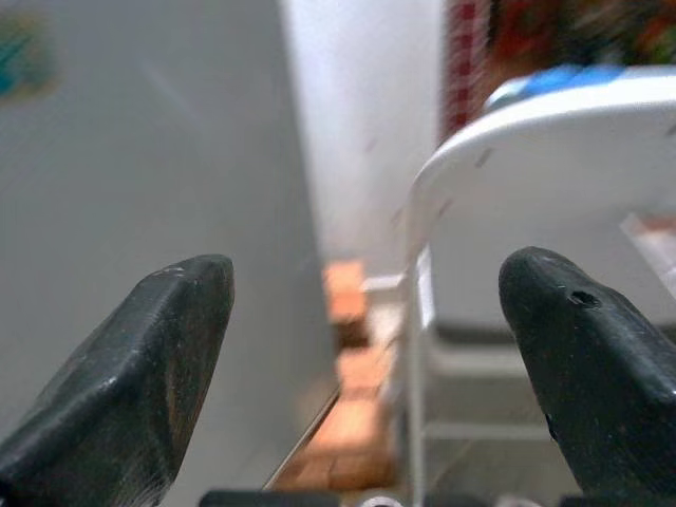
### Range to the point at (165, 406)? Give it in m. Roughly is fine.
Approx. 0.07 meters

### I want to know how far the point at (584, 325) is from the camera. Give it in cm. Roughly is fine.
Approx. 7 centimeters

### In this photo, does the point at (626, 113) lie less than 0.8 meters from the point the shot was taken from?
Yep

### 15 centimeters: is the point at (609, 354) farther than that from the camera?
Nope

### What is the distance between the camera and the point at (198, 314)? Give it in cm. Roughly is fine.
Approx. 8 centimeters

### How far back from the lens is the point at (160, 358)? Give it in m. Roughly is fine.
Approx. 0.06 meters

